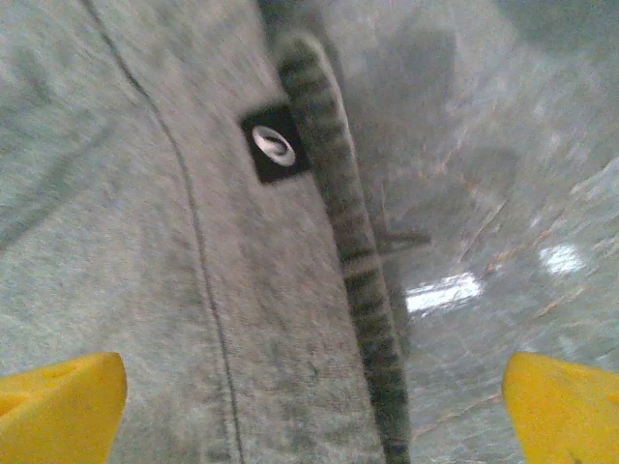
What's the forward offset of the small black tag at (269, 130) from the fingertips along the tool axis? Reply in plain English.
Moving straight along its axis, the tool tip reaches the level of the small black tag at (269, 130) after 6.3 cm.

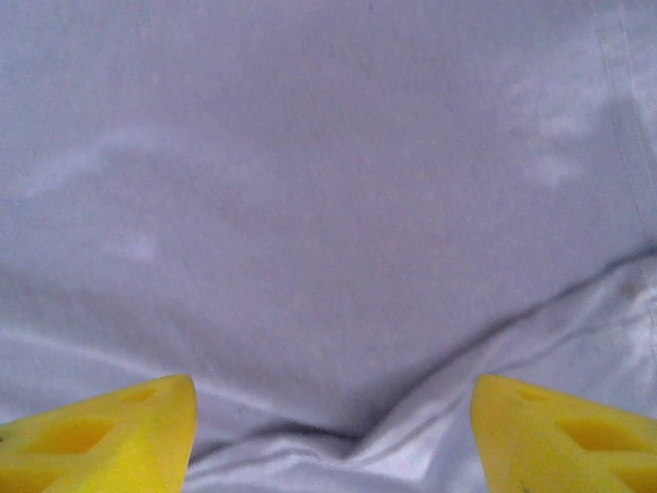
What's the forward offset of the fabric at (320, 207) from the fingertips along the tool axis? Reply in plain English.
Moving straight along its axis, the tool tip reaches the level of the fabric at (320, 207) after 7.9 cm.

